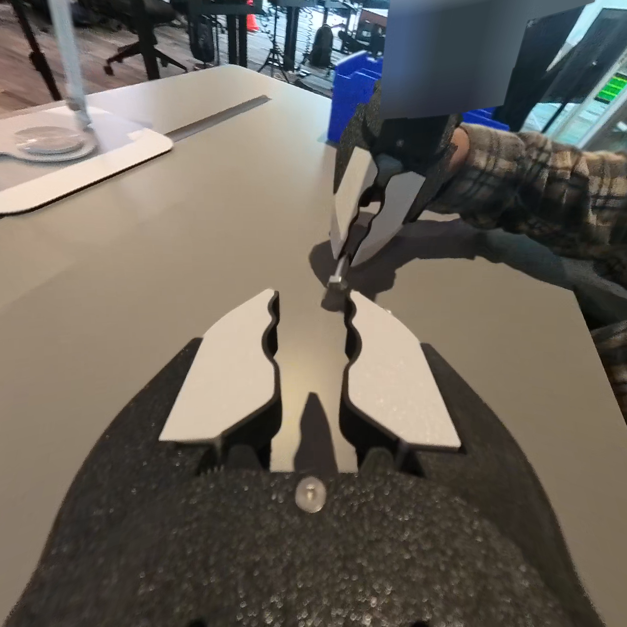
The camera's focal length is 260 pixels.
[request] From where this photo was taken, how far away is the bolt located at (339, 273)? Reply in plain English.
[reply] Estimated at 23.3 cm.
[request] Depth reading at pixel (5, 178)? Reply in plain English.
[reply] 25.9 cm, roughly.
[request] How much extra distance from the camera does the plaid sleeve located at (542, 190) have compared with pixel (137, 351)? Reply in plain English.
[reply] About 9.7 cm further away.
